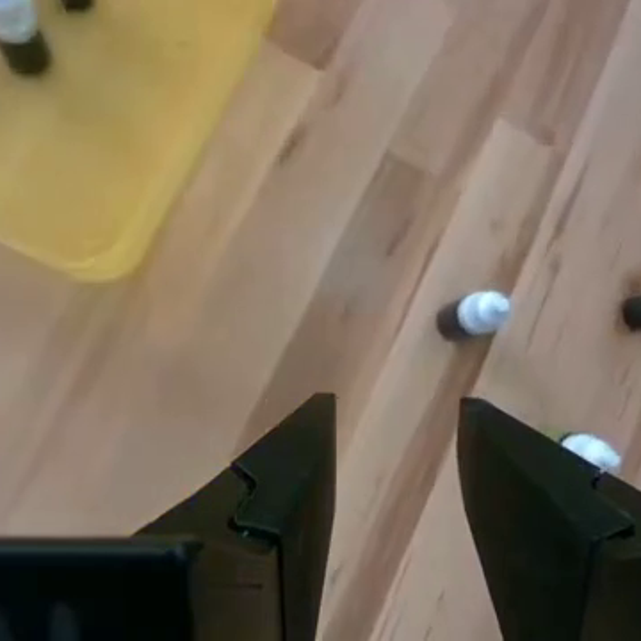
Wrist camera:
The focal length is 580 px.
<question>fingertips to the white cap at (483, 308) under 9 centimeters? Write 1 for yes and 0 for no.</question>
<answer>0</answer>
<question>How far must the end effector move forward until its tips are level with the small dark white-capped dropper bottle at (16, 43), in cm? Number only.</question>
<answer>14.8</answer>
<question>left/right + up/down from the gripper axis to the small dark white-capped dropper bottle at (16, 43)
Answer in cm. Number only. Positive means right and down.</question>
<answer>(-14.2, -8.3)</answer>
